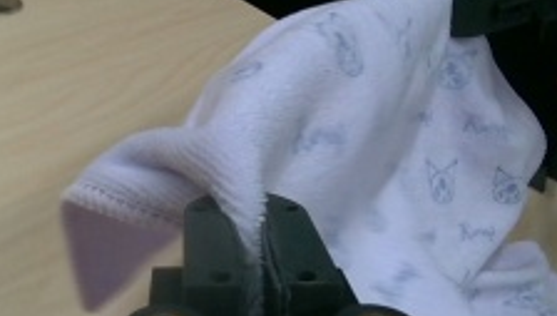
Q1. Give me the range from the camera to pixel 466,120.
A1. 28.1 cm

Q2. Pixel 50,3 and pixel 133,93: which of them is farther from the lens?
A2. pixel 50,3

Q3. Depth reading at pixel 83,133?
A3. 33.0 cm

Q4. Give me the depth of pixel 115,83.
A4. 38.7 cm

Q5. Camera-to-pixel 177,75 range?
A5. 42.3 cm

